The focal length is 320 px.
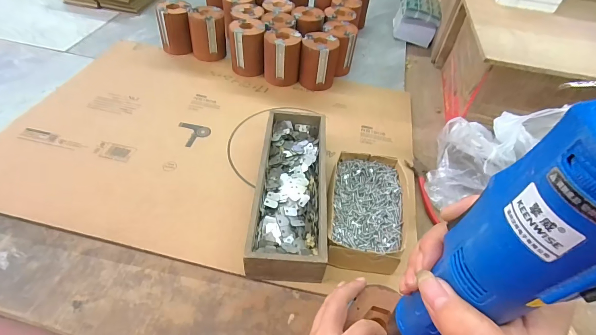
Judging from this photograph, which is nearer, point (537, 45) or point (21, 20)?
point (537, 45)

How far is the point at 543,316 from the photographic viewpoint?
148mm

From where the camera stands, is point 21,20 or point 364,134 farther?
point 21,20

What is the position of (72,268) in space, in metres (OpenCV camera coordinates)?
(-0.303, 0.135, 0.424)

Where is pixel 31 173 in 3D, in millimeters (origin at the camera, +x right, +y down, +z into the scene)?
(-418, 9, 497)

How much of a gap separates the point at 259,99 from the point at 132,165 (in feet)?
0.92

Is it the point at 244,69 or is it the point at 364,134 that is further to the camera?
the point at 244,69

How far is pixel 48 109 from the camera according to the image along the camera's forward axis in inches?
23.57

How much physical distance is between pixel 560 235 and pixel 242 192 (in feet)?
1.44

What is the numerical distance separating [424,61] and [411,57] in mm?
36

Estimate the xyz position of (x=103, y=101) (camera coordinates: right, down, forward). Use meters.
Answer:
(-0.386, -0.132, 0.628)

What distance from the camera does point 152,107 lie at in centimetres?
63.1

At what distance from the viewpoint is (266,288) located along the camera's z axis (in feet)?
1.39

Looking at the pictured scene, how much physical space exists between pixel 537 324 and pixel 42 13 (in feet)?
3.87

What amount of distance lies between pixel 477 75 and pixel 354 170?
275mm

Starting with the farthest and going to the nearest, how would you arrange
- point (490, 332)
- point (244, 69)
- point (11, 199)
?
point (244, 69) → point (11, 199) → point (490, 332)

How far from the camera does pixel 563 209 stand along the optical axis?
0.318ft

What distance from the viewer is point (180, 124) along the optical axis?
1.972 feet

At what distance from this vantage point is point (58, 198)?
0.48 metres

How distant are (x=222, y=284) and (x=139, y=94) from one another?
17.58 inches

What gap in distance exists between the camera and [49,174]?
0.50 m

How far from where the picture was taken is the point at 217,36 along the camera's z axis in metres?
0.72

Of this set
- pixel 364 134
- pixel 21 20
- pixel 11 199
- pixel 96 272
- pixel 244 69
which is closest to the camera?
pixel 96 272
